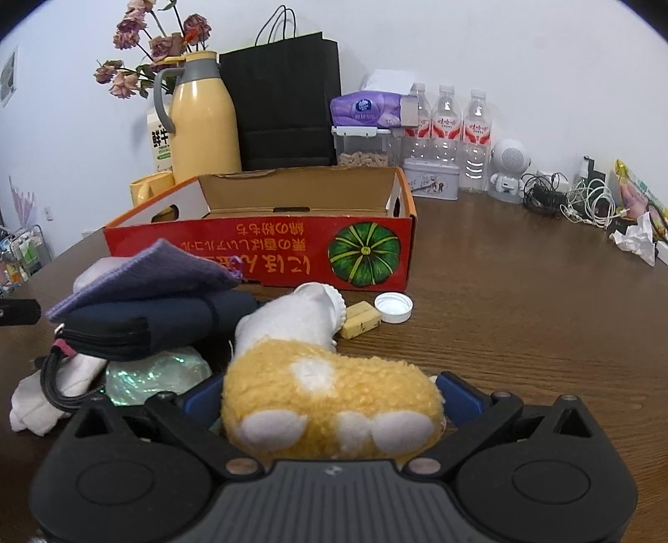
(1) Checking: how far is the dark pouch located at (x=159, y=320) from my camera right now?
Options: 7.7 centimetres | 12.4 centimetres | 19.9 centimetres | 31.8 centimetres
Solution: 12.4 centimetres
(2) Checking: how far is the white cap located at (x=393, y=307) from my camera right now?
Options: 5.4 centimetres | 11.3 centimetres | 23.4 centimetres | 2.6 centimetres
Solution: 23.4 centimetres
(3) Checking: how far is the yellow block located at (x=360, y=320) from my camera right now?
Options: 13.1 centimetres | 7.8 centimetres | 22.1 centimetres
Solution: 22.1 centimetres
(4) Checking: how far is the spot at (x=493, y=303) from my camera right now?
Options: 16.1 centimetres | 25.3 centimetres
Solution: 25.3 centimetres
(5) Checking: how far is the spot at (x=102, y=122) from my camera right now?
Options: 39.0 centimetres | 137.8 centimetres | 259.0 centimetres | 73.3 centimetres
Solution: 73.3 centimetres
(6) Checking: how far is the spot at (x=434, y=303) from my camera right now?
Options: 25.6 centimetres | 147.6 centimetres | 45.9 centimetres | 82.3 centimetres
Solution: 25.6 centimetres
